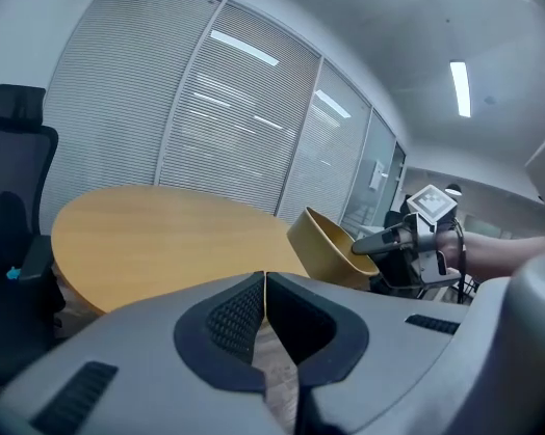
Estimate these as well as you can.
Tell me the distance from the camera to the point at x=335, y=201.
7.4 feet
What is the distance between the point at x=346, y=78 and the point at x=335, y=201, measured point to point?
5.8 feet
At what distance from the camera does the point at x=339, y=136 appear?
6.0 feet
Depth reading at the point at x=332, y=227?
1.0 feet
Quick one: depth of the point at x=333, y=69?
4.6 feet
